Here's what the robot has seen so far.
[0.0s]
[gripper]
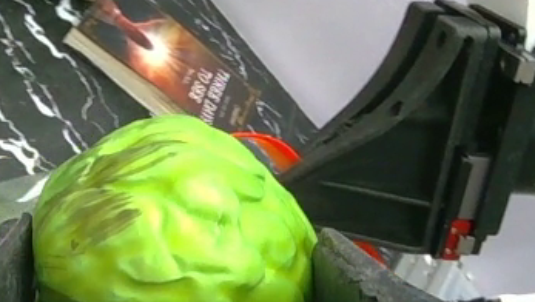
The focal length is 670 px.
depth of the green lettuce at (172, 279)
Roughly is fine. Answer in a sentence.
The z-distance from the camera to the green lettuce at (172, 279) is 5 in.
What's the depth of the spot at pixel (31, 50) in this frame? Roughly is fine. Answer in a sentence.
Along the camera's viewing axis, the spot at pixel (31, 50) is 23 in out.
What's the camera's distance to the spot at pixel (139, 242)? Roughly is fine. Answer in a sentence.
Relative to the camera, the spot at pixel (139, 242) sits at a depth of 5 in.
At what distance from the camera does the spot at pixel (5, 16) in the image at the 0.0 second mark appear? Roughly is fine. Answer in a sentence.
Looking through the camera, the spot at pixel (5, 16) in the image at the 0.0 second mark is about 23 in away.
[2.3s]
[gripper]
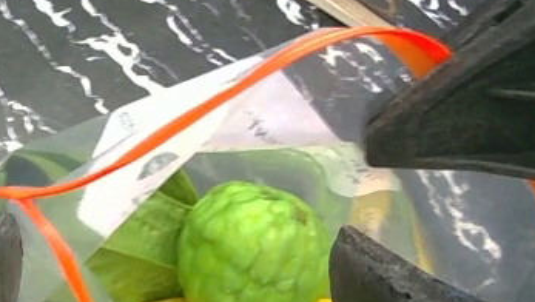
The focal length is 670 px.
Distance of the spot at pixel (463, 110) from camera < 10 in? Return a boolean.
true
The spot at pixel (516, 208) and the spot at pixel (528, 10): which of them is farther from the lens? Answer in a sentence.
Given the spot at pixel (516, 208) and the spot at pixel (528, 10), the farther one from the lens is the spot at pixel (516, 208).
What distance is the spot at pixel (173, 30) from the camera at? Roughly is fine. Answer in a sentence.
Along the camera's viewing axis, the spot at pixel (173, 30) is 19 in out.
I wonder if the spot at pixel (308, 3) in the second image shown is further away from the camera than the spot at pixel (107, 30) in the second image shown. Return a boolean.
true
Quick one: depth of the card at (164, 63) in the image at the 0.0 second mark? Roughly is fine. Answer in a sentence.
The camera sees the card at (164, 63) in the image at the 0.0 second mark at a depth of 27 in.
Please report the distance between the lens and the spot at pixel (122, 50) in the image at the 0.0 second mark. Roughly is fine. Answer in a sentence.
The camera's distance to the spot at pixel (122, 50) in the image at the 0.0 second mark comes out to 26 in.
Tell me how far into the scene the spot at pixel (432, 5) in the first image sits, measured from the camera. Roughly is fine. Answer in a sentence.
The z-distance from the camera to the spot at pixel (432, 5) in the first image is 12 in.
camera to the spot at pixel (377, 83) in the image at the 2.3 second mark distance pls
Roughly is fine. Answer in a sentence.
The spot at pixel (377, 83) in the image at the 2.3 second mark is at a depth of 22 in.
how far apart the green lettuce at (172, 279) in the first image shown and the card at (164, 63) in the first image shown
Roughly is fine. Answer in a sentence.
As the crow flies, the green lettuce at (172, 279) in the first image shown to the card at (164, 63) in the first image shown is 23 in.
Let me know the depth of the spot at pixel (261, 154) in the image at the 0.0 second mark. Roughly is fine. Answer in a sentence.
The camera is separated from the spot at pixel (261, 154) in the image at the 0.0 second mark by 12 in.
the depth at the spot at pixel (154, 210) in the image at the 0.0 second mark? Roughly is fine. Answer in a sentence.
The spot at pixel (154, 210) in the image at the 0.0 second mark sits 5 in from the camera.
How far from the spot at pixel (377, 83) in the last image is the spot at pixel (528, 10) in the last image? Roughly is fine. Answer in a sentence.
The straight-line distance between the spot at pixel (528, 10) in the last image and the spot at pixel (377, 83) in the last image is 15 in.
